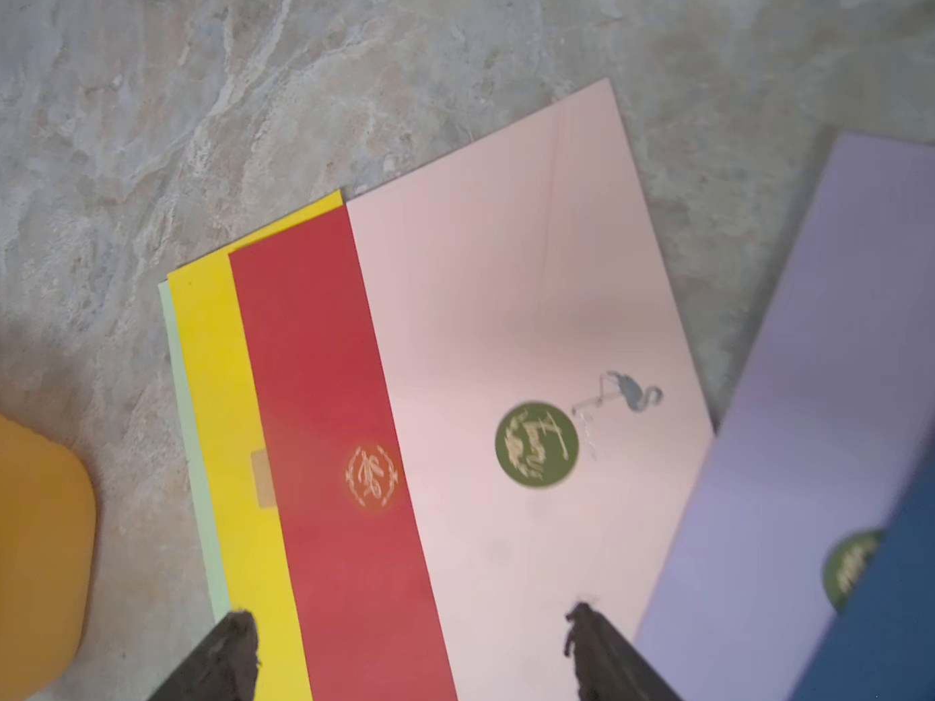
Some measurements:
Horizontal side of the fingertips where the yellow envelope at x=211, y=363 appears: left
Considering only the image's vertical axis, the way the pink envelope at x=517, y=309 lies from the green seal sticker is up.
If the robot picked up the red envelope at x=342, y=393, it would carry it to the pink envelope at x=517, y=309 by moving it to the right in the frame.
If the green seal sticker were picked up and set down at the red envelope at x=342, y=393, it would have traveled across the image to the left.
